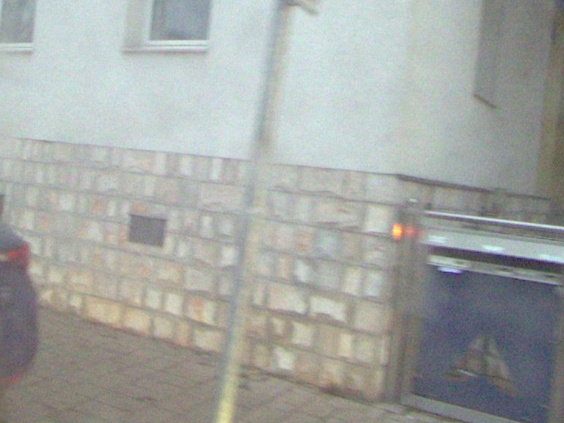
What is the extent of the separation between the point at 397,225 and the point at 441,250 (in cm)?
32

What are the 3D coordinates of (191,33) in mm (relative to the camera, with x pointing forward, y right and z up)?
(6022, -764, 1439)

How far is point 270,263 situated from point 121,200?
1481 mm

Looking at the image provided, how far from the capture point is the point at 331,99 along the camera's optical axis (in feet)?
16.9

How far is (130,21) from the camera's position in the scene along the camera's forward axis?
6.02m

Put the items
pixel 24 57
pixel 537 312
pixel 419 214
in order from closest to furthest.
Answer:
pixel 537 312, pixel 419 214, pixel 24 57

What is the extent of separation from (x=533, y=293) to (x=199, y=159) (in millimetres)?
2494

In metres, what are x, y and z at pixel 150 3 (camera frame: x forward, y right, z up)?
(6.18, -1.14, 1.74)

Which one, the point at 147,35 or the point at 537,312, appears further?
the point at 147,35

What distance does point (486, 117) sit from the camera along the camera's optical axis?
6.85m

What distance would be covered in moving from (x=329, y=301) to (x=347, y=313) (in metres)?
0.15

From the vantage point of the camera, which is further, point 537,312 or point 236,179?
point 236,179

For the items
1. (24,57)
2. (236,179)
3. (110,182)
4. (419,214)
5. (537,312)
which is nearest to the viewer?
(537,312)

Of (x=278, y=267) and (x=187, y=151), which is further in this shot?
(x=187, y=151)

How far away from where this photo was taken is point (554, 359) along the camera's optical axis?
473cm

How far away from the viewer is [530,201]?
9.09m

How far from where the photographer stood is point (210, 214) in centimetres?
561

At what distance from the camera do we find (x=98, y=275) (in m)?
6.07

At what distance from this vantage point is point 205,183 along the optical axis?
18.5 feet

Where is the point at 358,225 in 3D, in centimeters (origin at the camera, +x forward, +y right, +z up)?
(508, 50, -9)

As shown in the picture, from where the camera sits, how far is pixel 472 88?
627 cm

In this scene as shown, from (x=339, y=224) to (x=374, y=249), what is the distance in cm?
29

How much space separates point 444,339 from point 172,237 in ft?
7.05
